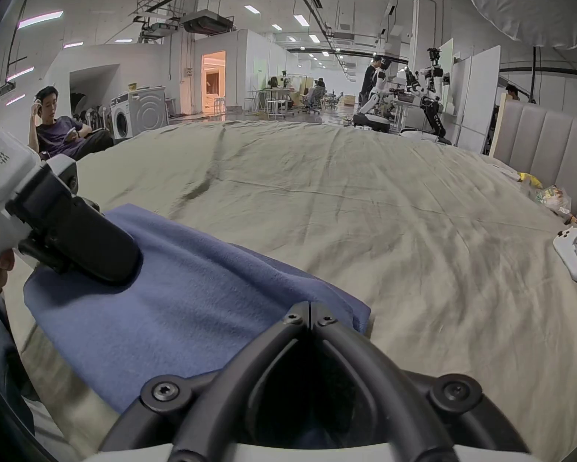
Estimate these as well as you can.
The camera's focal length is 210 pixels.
Could you estimate how far the surface at (320, 99) is from the camera? [m]
5.70
Depth of the surface at (204, 87) minus depth of the surface at (143, 298)? [m]
5.77
How far is the surface at (468, 351) located from the surface at (320, 99)? [m]
7.06
